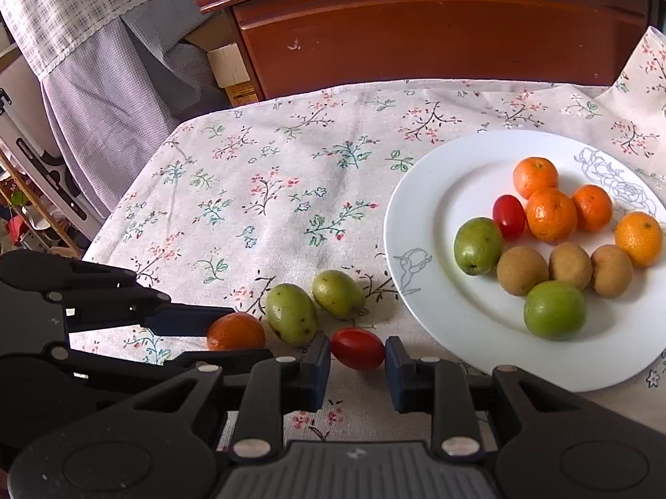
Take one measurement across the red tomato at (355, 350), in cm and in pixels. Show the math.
Physical span ~ 1.7 cm
Edge pixels: (348, 366), (366, 330)
Span in pixels = sqrt((366 - 348)**2 + (366 - 330)**2) = 40 px
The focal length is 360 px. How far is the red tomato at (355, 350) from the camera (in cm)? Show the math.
Distance from the camera = focal length * physical span / span in pixels = 360 * 1.7 / 40 = 15.3 cm
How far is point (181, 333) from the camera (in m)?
0.17
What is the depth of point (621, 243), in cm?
16.8
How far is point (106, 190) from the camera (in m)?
0.55
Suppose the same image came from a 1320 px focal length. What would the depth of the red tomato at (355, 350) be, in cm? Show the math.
Distance from the camera = focal length * physical span / span in pixels = 1320 * 1.7 / 40 = 56.1 cm
